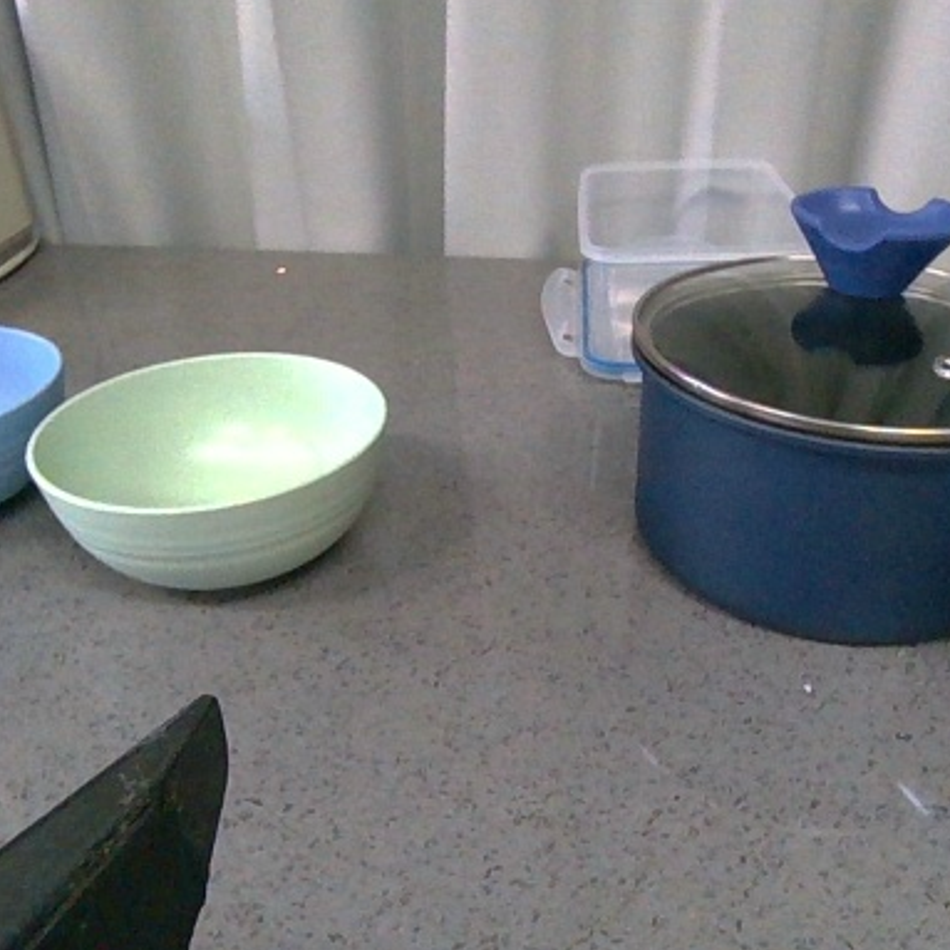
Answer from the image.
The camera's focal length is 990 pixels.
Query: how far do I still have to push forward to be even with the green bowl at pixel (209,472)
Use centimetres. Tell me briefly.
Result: The green bowl: 31.4 cm.
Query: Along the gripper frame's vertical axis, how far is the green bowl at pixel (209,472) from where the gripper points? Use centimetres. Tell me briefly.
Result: The gripper should go 14.0 cm down.
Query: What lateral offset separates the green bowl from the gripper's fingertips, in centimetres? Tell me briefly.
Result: I'd say 15.3 cm left.
